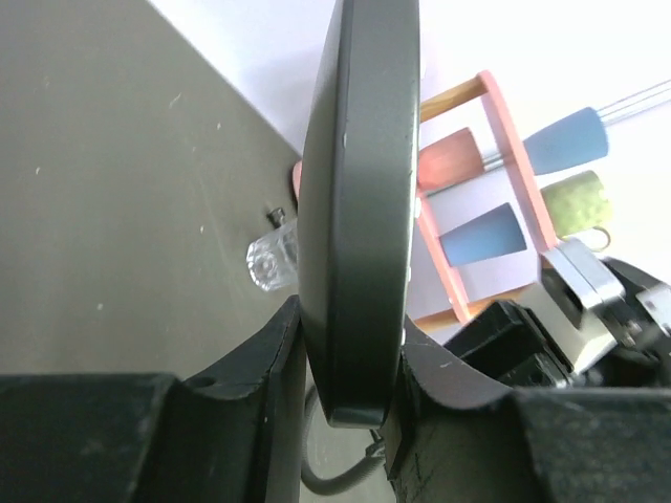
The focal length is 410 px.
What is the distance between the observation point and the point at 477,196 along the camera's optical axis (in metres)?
1.007

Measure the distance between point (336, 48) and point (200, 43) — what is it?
23.95 inches

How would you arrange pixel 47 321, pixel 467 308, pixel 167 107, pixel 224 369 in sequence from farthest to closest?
pixel 467 308 → pixel 167 107 → pixel 47 321 → pixel 224 369

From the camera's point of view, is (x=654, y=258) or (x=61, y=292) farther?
(x=654, y=258)

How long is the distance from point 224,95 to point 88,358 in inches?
17.82

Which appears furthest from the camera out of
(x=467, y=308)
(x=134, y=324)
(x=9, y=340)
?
(x=467, y=308)

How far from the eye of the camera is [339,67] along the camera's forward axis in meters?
0.075

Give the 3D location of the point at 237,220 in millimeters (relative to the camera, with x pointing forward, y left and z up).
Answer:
(515, 130, 40)

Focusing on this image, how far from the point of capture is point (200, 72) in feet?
1.857

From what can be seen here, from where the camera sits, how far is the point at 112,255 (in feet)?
1.059

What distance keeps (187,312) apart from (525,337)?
0.284 meters

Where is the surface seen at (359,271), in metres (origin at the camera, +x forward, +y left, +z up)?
(0.074, -0.003, -0.004)

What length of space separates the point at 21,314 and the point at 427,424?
277 mm

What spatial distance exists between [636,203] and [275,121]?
0.796m

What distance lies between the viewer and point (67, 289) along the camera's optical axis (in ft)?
0.913

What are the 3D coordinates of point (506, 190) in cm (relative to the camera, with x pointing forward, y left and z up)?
(97.8, -39.8, 14.9)

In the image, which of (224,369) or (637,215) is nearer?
(224,369)

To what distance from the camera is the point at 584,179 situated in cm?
62.1

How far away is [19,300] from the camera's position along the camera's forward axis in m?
0.248

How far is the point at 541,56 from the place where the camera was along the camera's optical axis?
768mm

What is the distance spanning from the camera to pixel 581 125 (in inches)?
22.84

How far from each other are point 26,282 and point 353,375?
0.266m

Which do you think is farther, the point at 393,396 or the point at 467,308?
the point at 467,308
